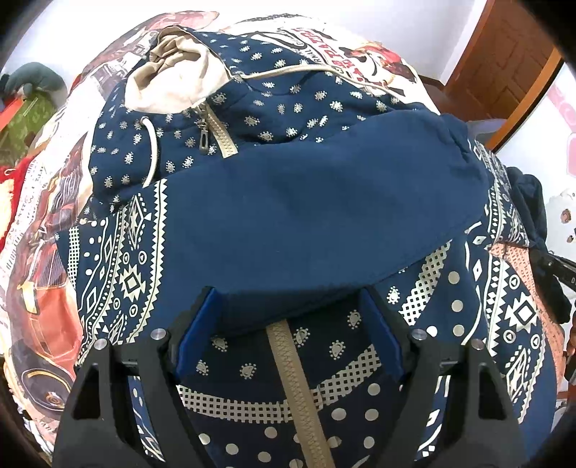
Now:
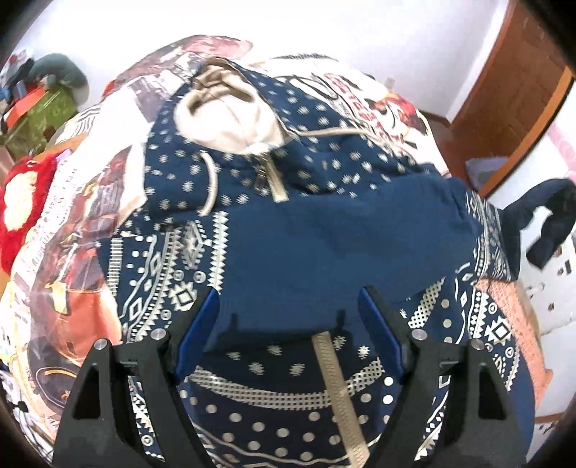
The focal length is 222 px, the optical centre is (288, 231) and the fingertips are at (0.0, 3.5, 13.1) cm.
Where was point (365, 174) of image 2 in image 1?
[334, 115]
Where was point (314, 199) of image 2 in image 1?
[266, 148]
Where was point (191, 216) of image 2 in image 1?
[136, 191]
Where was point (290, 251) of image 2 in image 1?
[236, 217]
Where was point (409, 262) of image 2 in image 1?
[399, 221]
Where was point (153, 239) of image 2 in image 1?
[105, 222]
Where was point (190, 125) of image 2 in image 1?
[134, 94]
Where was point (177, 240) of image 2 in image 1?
[124, 219]
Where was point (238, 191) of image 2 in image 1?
[183, 154]
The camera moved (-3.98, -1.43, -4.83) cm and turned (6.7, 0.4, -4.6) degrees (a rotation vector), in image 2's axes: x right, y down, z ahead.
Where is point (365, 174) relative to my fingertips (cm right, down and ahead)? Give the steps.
In image 1: (334, 115)
Lens distortion: noticeable, but triangulation still works here
Corrected for the turn = (334, 115) rotated by (-6.7, -0.4, 4.6) degrees = (338, 150)
Shift in x = 338 − 365 = -27 px
Pixels from centre = 338 − 288 = 50 px
Depth = (focal length × move right − pixels from centre × move ahead) / shift = (222 × (-3.98) − 50 × (-4.83)) / (-27) = (-883.56 − (-241.5)) / (-27) = -642.06 / (-27) = 23.8 cm
Right of the camera ≈ 8.8 cm
Down from the camera ≈ -6.7 cm
From the fingertips = (right, down, depth) − fingertips = (8.8, -6.7, 23.8) − (0.0, 3.5, 13.1) = (8.8, -10.2, 10.7) cm
If I closed now, would that point be between the fingertips? no
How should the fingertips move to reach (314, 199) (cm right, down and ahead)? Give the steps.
In image 1: (266, 148)
Lens distortion: small
Corrected for the turn = (266, 148) rotated by (-6.7, -0.4, 4.6) degrees = (271, 175)
Shift in x = 271 − 314 = -43 px
Pixels from centre = 271 − 288 = -17 px
Depth = (focal length × move right − pixels from centre × move ahead) / shift = (222 × (-3.98) − (-17) × (-4.83)) / (-43) = (-883.56 − 82.11) / (-43) = -965.67 / (-43) = 22.5 cm
Right of the camera ≈ 2.6 cm
Down from the camera ≈ -3.4 cm
From the fingertips = (right, down, depth) − fingertips = (2.6, -3.4, 22.5) − (0.0, 3.5, 13.1) = (2.6, -6.9, 9.4) cm
If I closed now, would that point be between the fingertips? no
